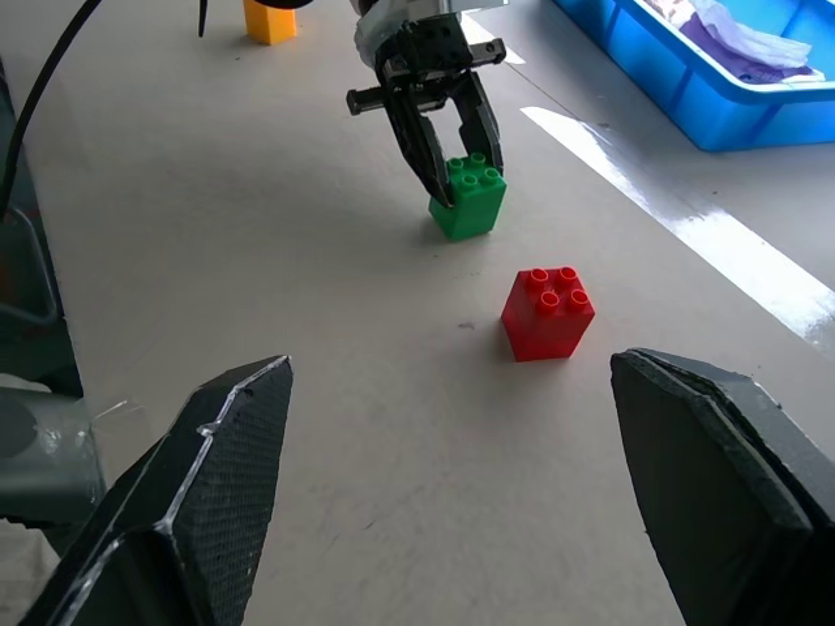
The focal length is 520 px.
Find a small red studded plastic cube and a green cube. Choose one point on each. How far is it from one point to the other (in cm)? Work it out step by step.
Small red studded plastic cube: pixel (549, 312), depth ≈ 23.9 cm
Green cube: pixel (479, 188), depth ≈ 29.7 cm
Difference across the image ≈ 7.6 cm
Depth difference = 29.7 - 23.9 = 5.8 cm
Distance = √(difference across the image² + depth difference²) = √(7.6² + 5.8²) = 9.6 cm
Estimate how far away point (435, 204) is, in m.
0.319
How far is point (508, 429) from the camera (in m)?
0.234
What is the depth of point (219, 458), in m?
0.070
